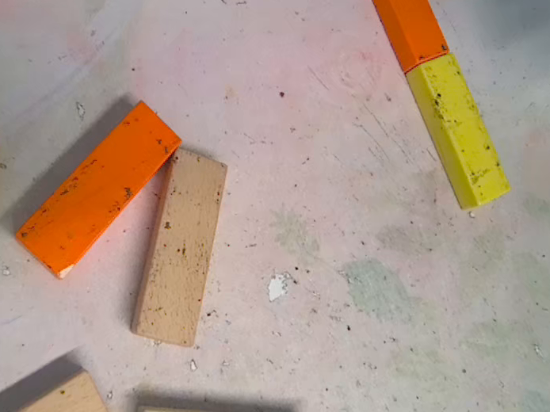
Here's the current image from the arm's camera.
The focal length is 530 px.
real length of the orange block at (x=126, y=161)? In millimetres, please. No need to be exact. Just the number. 86
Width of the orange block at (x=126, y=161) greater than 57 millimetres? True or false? false
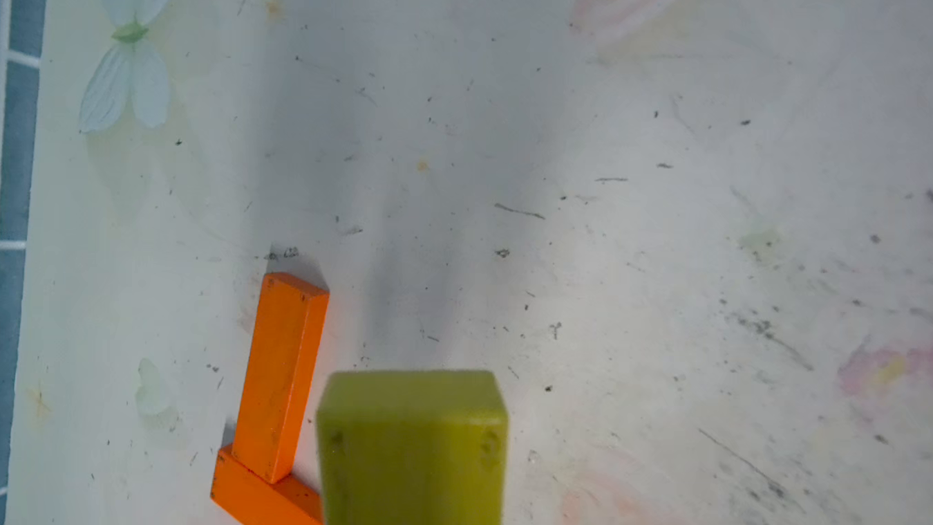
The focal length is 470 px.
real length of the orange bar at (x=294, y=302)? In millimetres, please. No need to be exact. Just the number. 94
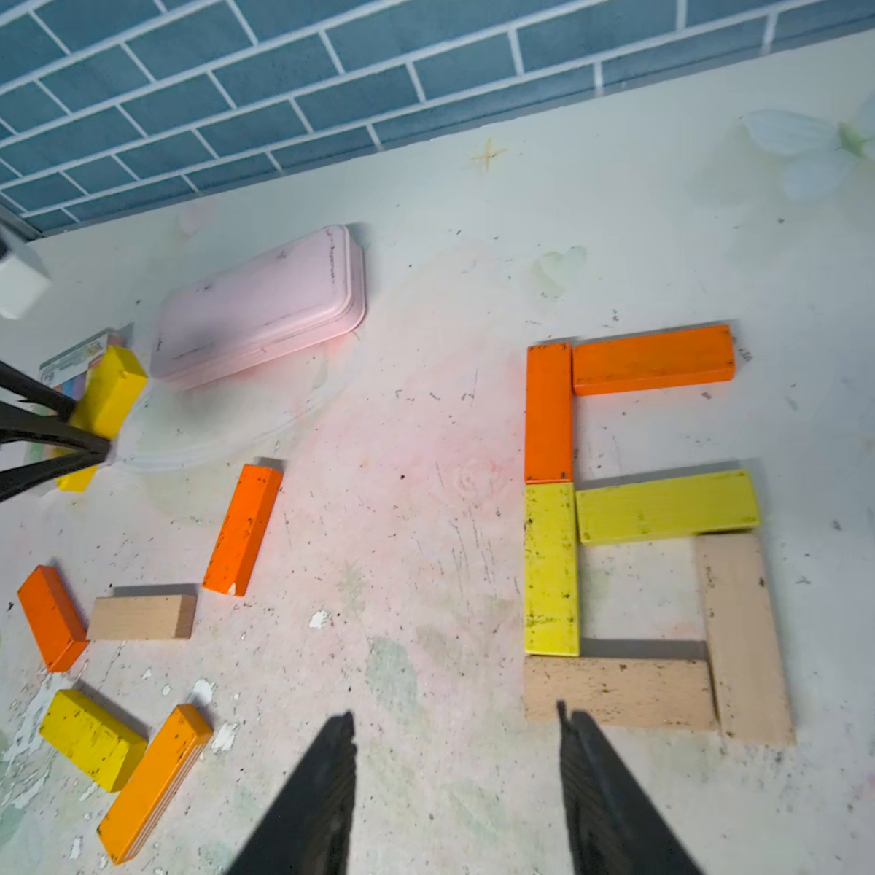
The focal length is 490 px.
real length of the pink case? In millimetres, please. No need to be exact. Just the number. 206
